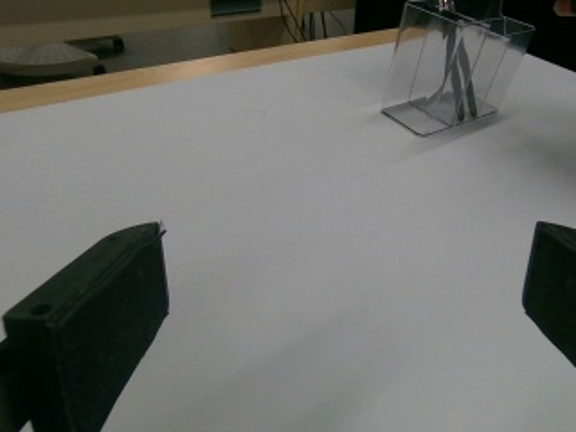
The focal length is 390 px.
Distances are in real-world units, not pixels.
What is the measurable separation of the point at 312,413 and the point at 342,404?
0.048ft

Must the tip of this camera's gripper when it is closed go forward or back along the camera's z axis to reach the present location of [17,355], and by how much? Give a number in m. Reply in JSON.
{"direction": "back", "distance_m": 0.054}

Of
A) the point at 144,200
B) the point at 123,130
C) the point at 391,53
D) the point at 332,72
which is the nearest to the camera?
the point at 144,200

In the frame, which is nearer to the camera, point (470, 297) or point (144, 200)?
point (470, 297)

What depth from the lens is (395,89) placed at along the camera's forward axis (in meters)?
0.361

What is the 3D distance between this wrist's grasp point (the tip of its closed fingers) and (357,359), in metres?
0.102

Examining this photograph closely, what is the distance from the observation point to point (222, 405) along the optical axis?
17.1 centimetres

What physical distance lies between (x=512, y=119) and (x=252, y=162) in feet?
0.920

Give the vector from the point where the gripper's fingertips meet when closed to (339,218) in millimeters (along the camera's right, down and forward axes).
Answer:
(21, -6, 154)

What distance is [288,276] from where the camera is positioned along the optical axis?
0.746ft

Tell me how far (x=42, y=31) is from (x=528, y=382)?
1.466 m

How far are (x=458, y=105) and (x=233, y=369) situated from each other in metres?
0.305

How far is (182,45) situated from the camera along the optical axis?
2091mm

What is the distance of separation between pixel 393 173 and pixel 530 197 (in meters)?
0.108

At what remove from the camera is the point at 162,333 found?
196 millimetres

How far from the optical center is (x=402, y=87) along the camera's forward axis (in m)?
0.353

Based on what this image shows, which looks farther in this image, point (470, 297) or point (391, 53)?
point (391, 53)

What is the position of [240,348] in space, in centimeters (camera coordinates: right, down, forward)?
(-2.3, 6.5, 19.2)

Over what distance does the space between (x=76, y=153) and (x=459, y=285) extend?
288 millimetres

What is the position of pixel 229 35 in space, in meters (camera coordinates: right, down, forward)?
(-0.311, -0.968, 2.099)

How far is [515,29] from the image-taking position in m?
0.361

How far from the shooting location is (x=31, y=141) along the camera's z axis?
1.026 ft

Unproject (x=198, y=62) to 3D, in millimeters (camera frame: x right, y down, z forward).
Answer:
(-110, -192, 490)

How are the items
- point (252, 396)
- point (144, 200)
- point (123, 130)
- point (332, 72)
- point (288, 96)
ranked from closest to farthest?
point (252, 396)
point (144, 200)
point (123, 130)
point (288, 96)
point (332, 72)

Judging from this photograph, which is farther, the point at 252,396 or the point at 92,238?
the point at 92,238

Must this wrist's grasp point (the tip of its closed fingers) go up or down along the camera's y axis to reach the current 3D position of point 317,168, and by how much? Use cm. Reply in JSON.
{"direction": "up", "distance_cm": 4.5}

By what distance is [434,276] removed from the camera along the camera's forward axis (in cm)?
23.2
